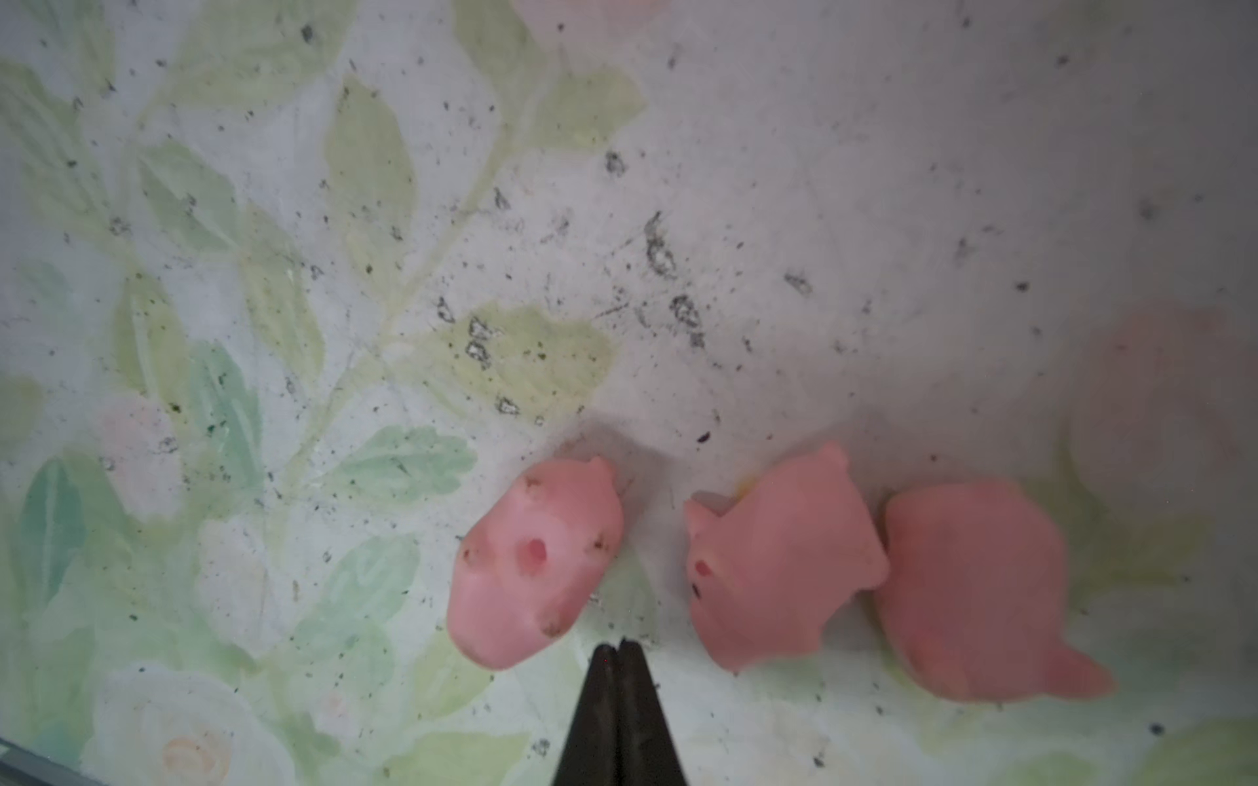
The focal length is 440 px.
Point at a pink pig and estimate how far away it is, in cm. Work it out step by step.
Pixel: (539, 549)
Edges: (478, 522), (591, 593)
Size in pixels = sqrt((591 - 478)**2 + (593 - 522)**2) = 133 px
Actual size ~ 2.9 cm
Distance from the camera = focal length * actual size / size in pixels = 440 * 2.9 / 133 = 9.6 cm
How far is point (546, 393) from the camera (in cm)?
11.7
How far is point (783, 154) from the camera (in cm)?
10.0
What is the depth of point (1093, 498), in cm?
10.1
